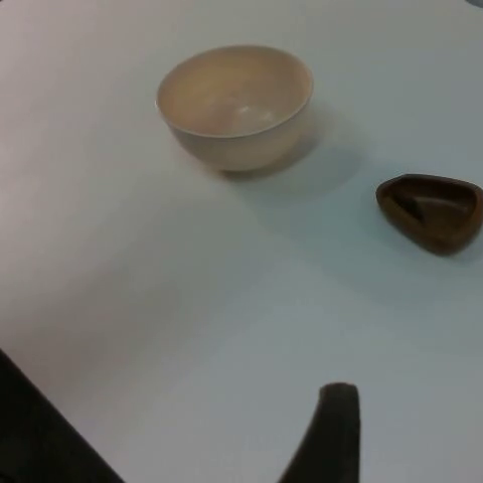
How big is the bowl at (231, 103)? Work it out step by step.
Physical span ~ 13.4 cm
Edges: (158, 108), (305, 108)
Apparent span = 305 - 158 = 147 px
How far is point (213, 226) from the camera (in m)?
0.547
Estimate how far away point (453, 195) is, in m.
0.530
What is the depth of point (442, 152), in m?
0.598
